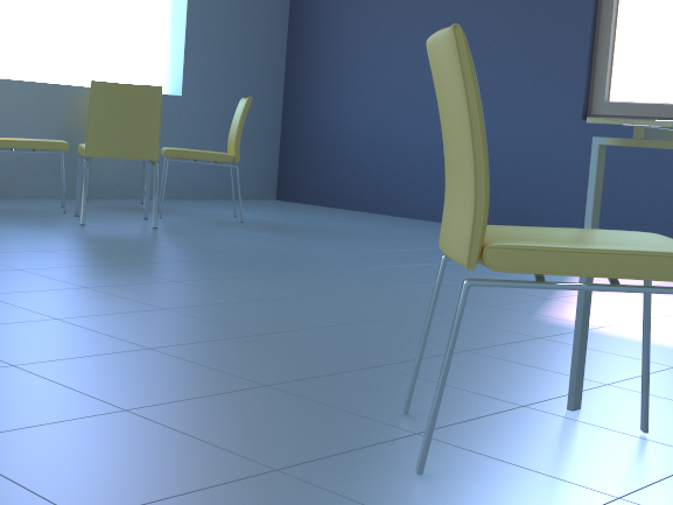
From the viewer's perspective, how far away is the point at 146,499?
1432 millimetres

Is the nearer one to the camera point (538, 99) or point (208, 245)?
point (208, 245)

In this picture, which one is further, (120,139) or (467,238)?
(120,139)

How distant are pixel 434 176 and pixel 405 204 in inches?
12.0

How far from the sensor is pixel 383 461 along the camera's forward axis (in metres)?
1.69

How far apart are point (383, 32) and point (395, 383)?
5.14 m

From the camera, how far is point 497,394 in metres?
2.21

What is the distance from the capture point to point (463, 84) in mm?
1568

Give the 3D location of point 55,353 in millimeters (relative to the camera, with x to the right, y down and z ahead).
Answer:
(-616, 222, 2251)

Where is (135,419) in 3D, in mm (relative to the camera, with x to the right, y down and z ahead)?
(-352, 292, 1810)

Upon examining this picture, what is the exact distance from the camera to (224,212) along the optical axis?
20.7 ft

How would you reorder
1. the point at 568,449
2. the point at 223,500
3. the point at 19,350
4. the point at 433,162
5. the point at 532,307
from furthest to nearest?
the point at 433,162 > the point at 532,307 > the point at 19,350 > the point at 568,449 > the point at 223,500

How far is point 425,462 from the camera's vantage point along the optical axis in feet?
5.32

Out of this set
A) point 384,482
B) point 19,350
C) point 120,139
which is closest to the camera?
point 384,482

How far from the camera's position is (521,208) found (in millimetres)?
6378

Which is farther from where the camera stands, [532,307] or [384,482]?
[532,307]

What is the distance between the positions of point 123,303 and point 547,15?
4087 millimetres

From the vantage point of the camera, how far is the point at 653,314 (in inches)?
138

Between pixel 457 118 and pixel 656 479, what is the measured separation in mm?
673

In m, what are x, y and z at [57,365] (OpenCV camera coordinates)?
(-0.58, 0.24, 2.15)

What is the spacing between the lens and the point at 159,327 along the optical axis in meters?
2.64

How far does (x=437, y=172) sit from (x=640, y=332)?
3753mm

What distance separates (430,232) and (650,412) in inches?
152
